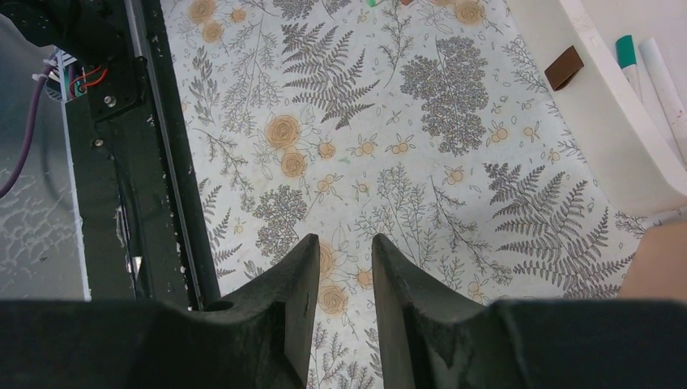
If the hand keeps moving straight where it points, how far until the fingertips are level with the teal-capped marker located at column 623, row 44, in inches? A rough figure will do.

around 9 inches

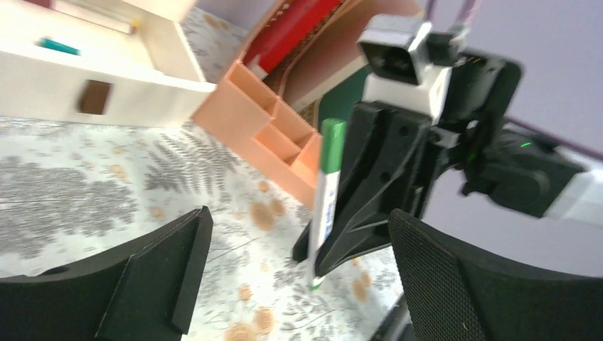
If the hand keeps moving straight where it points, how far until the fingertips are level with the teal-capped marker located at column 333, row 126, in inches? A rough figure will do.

around 2 inches

